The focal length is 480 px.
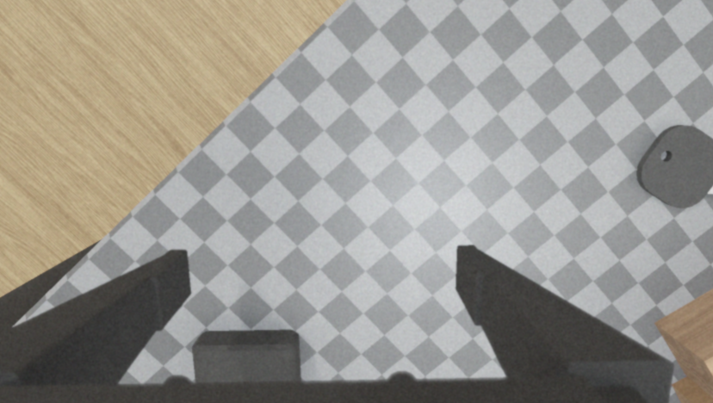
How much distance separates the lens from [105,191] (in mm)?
952

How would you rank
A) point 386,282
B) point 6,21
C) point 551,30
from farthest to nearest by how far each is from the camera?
point 6,21 → point 386,282 → point 551,30

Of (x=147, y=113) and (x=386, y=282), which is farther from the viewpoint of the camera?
(x=147, y=113)

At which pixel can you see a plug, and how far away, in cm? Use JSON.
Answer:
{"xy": [247, 356], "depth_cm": 17.7}

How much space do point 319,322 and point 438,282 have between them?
1.95 inches

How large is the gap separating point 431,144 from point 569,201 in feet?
0.186

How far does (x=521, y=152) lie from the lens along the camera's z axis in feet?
0.576

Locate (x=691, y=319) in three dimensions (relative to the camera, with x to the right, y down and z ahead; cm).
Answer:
(12.7, 4.5, 18.2)

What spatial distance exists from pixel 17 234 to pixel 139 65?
1.422 feet

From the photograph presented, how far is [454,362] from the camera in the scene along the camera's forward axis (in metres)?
0.194

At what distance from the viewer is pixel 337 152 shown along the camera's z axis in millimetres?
175

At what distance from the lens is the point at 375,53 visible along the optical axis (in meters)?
0.168

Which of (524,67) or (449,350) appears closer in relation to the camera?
(524,67)

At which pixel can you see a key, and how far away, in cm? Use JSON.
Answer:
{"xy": [682, 167], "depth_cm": 17.4}

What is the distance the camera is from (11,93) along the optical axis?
909 millimetres

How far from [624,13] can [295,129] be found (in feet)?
0.398

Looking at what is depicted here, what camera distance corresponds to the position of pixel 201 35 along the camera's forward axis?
2.912 feet

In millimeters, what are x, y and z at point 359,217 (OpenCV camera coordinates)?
(1, 6, 181)

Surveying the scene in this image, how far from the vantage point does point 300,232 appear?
0.597 feet
